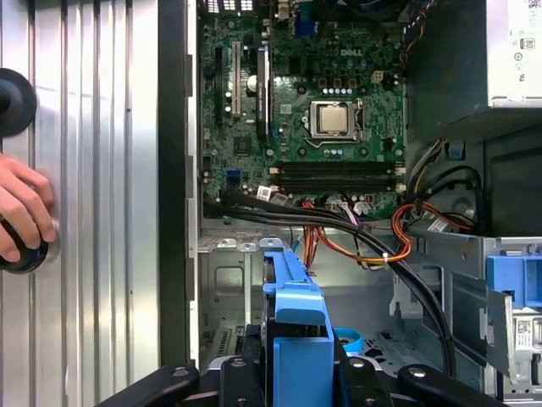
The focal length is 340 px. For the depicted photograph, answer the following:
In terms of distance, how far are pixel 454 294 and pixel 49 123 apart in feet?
1.612

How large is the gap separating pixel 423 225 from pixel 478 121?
12.3 cm

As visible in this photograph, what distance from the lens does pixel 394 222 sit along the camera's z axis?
1.229ft

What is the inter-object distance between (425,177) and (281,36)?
246 millimetres

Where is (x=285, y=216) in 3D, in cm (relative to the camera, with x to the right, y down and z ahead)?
(1.4, 0.9, 33.1)

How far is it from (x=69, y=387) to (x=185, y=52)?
0.419 meters

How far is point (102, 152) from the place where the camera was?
41.4 centimetres

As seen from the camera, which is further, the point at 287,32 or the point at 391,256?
the point at 287,32

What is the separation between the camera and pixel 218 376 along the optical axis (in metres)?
0.107

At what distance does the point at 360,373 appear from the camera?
10.3 cm

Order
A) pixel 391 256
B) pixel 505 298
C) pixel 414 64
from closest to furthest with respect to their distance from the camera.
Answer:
pixel 505 298 < pixel 391 256 < pixel 414 64

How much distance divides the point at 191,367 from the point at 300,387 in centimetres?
3.6

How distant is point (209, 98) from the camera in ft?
1.307

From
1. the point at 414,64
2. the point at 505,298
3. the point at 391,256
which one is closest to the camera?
the point at 505,298

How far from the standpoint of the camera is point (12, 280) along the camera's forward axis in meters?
0.406

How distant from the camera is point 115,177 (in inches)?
16.29

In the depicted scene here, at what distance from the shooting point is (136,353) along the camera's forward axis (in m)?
0.412

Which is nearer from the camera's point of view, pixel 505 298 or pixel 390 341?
pixel 505 298

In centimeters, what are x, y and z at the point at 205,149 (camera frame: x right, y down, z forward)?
(-7.8, -6.9, 39.6)

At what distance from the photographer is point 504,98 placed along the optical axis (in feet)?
0.873

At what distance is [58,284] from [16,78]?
0.257 m

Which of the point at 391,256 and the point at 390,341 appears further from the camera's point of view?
the point at 390,341

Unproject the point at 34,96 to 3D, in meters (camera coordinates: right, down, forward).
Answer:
(-0.292, -0.137, 0.408)
